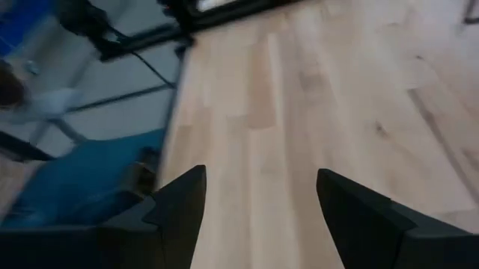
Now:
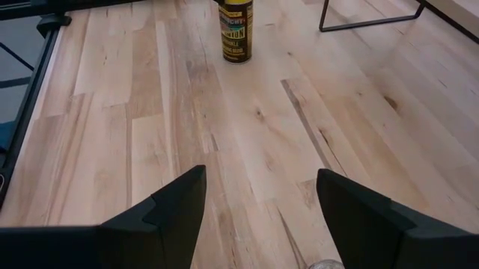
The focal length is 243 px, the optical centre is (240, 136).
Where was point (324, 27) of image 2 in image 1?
[472, 16]
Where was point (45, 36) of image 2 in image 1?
[178, 56]
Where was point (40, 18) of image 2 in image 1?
[174, 42]
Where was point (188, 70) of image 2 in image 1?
[300, 82]
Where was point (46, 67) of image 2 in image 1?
[181, 83]
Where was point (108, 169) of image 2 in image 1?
[230, 176]
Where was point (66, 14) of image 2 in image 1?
[191, 36]
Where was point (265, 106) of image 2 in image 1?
[387, 120]
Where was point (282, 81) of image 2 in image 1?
[409, 91]
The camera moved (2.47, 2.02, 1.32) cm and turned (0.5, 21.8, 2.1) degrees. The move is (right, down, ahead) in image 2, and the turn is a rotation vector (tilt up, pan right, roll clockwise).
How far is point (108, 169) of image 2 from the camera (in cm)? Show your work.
In image 1: (230, 176)
Lens distortion: small
With the camera's turn undone = (230, 176) rotated by (-0.5, -21.8, -2.1) degrees = (133, 184)
Disparity in x = 133 - 108 = 25 px
Pixels from centre = 133 - 240 = -107 px
Depth = (focal length · move right - pixels from centre · move ahead) / disparity = (243 · 2.47 - (-107) · 1.32) / 25 = (600.21 - (-141.24)) / 25 = 741.45 / 25 = 29.7 cm
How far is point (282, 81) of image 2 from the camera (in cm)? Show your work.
In image 1: (409, 91)
Lens distortion: small
With the camera's turn undone = (409, 91) rotated by (-0.5, -21.8, -2.1) degrees = (295, 96)
Disparity in y = 96 - 81 = 15 px
Pixels from centre = 96 - 136 = -40 px
Depth = (focal length · move down - pixels from centre · move ahead) / disparity = (243 · 2.02 - (-40) · 1.32) / 15 = (490.86 - (-52.8)) / 15 = 543.66 / 15 = 36.2 cm
